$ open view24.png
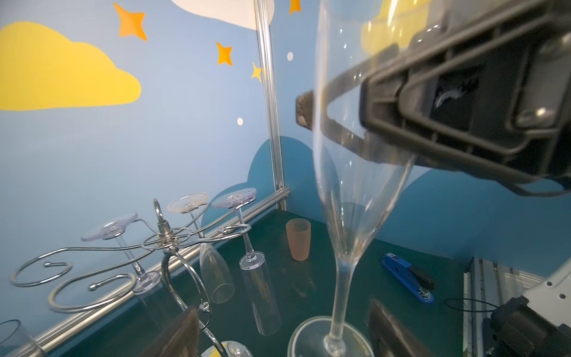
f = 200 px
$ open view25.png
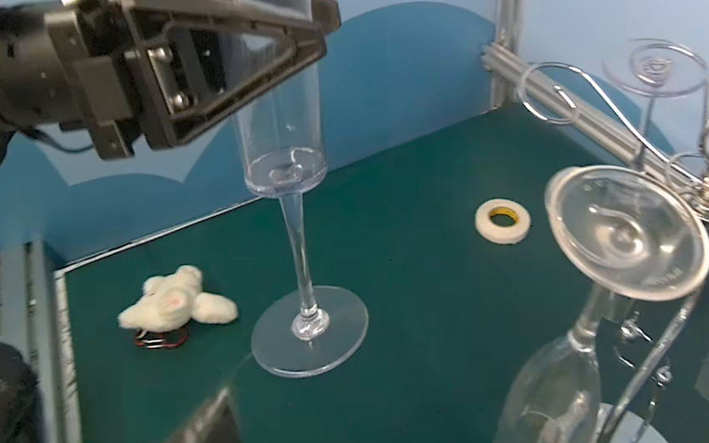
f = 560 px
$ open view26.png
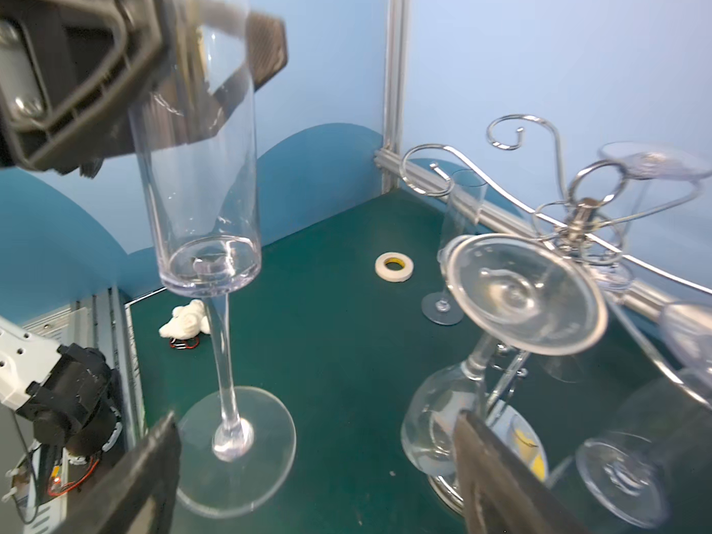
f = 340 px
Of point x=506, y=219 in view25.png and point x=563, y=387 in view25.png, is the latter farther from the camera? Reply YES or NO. NO
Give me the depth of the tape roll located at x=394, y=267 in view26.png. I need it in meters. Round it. 0.72 m
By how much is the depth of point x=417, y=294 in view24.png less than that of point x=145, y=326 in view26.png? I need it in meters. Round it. 0.10 m
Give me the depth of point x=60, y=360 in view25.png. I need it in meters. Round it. 0.68 m
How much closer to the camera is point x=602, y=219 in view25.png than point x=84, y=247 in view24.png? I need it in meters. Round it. 0.23 m
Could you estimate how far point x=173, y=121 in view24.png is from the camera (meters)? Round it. 0.57 m
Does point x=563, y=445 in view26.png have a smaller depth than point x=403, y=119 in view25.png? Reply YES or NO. YES
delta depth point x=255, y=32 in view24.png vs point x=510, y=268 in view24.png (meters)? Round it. 0.17 m
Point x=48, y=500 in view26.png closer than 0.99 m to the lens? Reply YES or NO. YES
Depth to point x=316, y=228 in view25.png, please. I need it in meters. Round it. 0.78 m
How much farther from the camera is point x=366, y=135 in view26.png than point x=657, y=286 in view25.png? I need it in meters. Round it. 0.65 m
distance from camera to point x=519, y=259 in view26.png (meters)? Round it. 0.20 m
